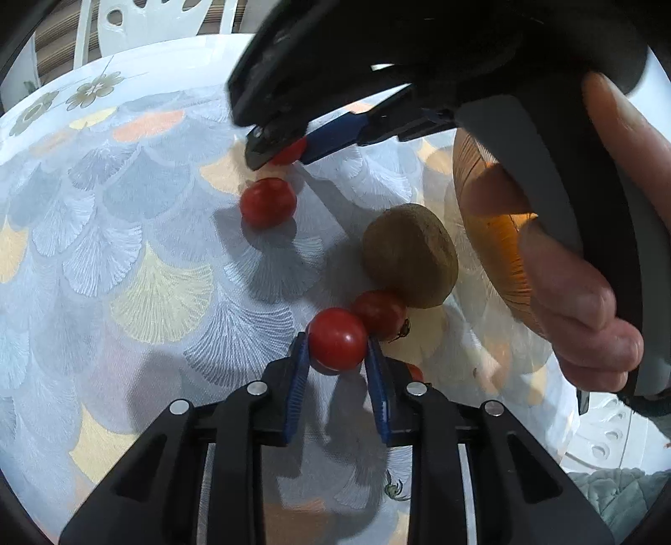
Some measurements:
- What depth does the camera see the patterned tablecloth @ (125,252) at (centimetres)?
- approximately 10.1 centimetres
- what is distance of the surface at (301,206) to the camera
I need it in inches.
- approximately 6.0 inches
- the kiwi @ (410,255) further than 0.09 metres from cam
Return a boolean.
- true
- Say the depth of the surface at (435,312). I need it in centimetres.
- approximately 16.6 centimetres
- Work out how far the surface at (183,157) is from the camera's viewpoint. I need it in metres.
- approximately 0.128 metres
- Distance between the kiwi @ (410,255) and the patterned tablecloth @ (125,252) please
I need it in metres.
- approximately 0.145 metres
